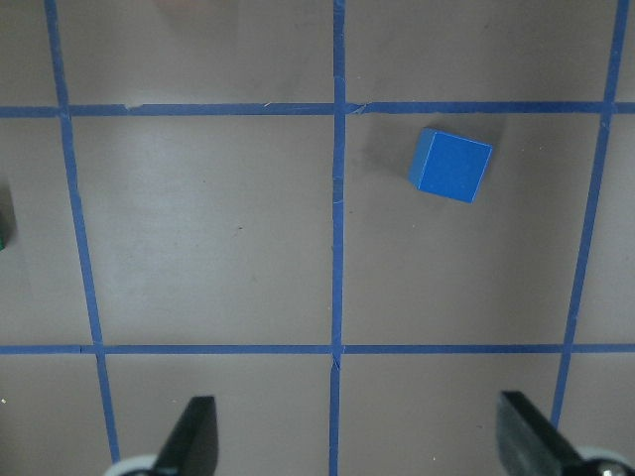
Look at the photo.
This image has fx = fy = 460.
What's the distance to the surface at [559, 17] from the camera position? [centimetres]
The depth is 38.4cm.
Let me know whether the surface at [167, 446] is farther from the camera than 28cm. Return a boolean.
False
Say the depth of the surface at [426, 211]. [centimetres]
Maybe 43.3cm.
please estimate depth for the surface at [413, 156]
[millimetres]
The camera is 418mm from the surface at [413, 156].
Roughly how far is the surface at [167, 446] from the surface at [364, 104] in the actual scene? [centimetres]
~34.5cm
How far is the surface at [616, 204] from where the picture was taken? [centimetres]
I'd say 43.0cm.
